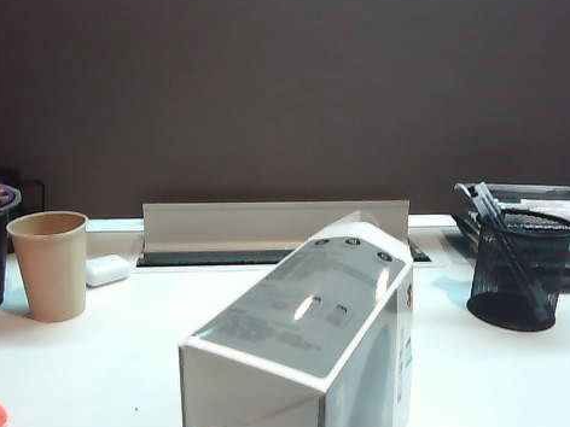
The range offset of the spot at pixel (364,165) beyond the spot at pixel (238,421) is 526 millimeters.
The depth at the spot at pixel (292,35) is 718 millimeters.
The Euclidean distance from the spot at pixel (233,135) to the spot at pixel (420,217) measures 312 millimeters.
The z-distance from the camera to the spot at pixel (160,33) is 697 millimeters.
The spot at pixel (292,35) and the spot at pixel (407,170) sit about 248 millimeters from each other.
The spot at pixel (364,165) and the spot at pixel (238,421) sit about 568 millimeters from each other.
